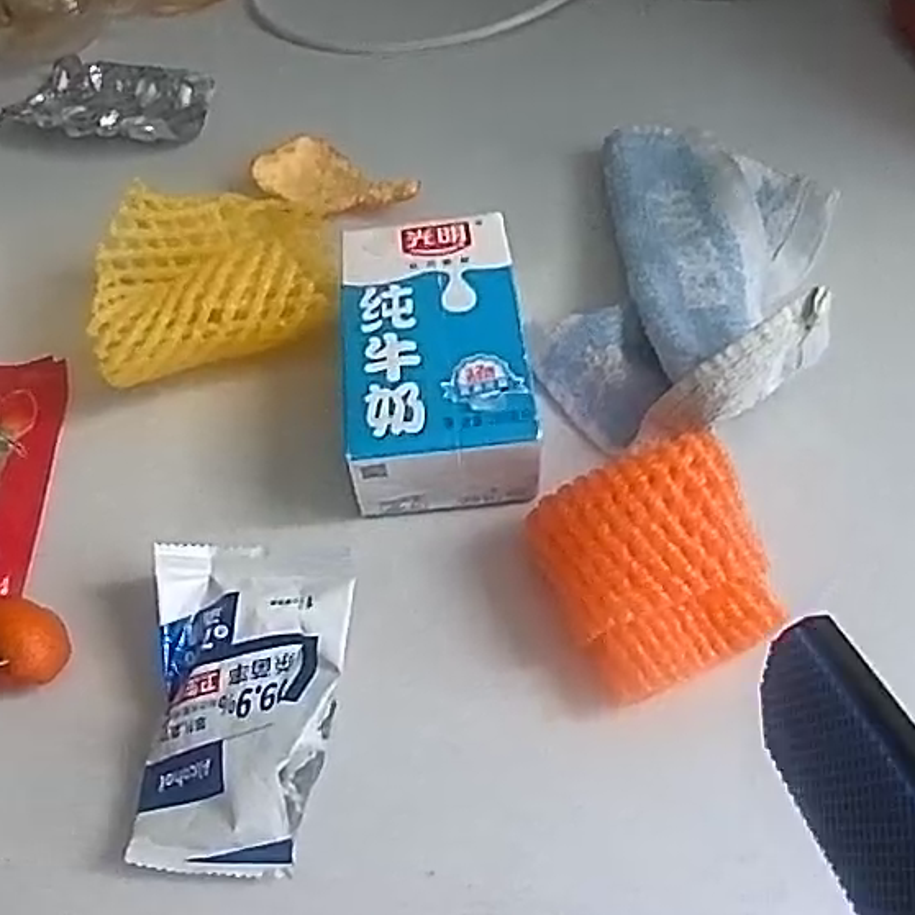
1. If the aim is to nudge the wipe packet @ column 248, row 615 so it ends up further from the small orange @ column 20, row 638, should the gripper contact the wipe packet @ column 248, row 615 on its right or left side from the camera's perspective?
left
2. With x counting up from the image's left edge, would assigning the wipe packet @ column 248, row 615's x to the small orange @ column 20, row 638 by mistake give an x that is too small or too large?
too large
